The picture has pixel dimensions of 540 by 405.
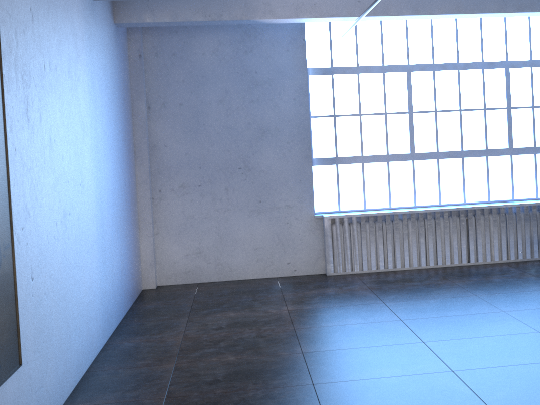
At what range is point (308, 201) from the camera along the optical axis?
12.9 metres

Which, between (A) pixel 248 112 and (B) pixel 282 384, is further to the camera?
(A) pixel 248 112

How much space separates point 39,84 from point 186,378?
8.47 feet

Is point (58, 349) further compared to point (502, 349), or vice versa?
point (502, 349)

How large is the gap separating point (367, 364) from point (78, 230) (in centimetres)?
274

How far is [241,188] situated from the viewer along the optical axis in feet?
42.3

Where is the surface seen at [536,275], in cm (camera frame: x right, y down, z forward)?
(351, 97, 1141)

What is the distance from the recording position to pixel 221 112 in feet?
42.0

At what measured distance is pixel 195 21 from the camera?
36.6 ft

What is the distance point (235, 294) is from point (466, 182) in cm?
397

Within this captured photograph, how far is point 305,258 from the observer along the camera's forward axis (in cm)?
1297

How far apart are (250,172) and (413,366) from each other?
6.16 metres

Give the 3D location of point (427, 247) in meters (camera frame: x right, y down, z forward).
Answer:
(2.29, 0.66, 12.83)

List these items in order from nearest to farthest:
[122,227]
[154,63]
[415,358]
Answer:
1. [415,358]
2. [122,227]
3. [154,63]

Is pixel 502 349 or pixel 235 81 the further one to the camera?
pixel 235 81

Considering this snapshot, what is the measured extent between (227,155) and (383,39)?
9.34 ft

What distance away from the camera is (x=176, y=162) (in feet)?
42.1

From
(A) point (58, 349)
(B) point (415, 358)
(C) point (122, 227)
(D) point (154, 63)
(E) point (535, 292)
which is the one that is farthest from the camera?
(D) point (154, 63)

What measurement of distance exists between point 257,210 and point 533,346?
6043mm

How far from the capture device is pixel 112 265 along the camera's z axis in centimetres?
985

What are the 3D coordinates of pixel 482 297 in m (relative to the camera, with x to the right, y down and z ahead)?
(2.45, 1.10, 10.07)

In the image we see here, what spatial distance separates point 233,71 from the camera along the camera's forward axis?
1279cm

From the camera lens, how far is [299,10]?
11.2m
